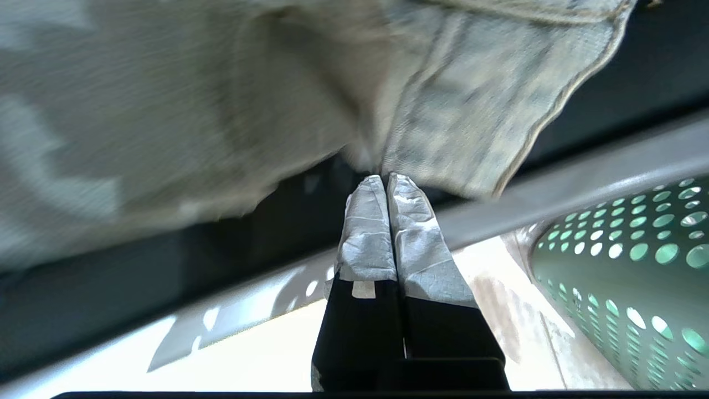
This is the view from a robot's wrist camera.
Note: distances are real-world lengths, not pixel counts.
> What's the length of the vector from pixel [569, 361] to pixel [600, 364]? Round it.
Approx. 5 cm
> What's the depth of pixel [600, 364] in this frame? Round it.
Approx. 54 cm
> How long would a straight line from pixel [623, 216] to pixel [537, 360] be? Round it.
Approx. 27 cm
